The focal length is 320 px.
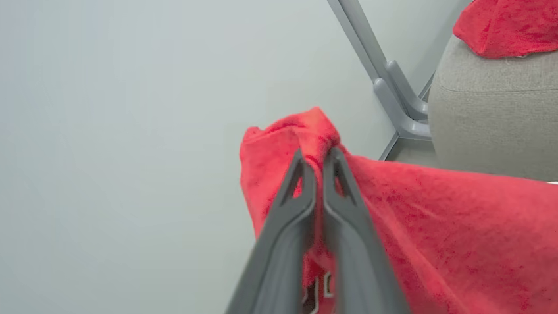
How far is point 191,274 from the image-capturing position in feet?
1.802

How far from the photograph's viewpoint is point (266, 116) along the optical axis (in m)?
0.588

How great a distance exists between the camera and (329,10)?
2.100ft

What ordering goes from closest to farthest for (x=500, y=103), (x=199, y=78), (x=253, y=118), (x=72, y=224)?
(x=500, y=103) < (x=72, y=224) < (x=199, y=78) < (x=253, y=118)

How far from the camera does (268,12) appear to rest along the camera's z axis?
0.564 m

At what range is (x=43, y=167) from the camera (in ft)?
1.349

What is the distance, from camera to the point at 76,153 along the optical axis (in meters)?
0.430

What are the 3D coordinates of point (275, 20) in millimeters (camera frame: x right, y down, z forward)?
(-6, -250, 572)

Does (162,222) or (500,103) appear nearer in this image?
(500,103)

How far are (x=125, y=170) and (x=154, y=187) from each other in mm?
49

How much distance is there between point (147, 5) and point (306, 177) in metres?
0.458

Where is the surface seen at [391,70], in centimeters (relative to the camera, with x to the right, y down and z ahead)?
(28.2, -21.5, 76.0)

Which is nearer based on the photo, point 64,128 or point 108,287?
point 64,128

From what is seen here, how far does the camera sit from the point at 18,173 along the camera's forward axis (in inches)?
15.63

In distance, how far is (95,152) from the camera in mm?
443

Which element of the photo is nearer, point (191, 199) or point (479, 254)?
point (479, 254)

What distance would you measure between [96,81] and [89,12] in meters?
0.087

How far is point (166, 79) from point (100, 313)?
34.6cm

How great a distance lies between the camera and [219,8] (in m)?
0.510

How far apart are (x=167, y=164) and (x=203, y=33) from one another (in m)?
0.211

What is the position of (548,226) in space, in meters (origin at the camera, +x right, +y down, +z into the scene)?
(0.134, 0.035, 0.146)

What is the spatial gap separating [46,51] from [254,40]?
29.7 centimetres

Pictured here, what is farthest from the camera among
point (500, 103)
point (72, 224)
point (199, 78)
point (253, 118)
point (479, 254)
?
point (253, 118)
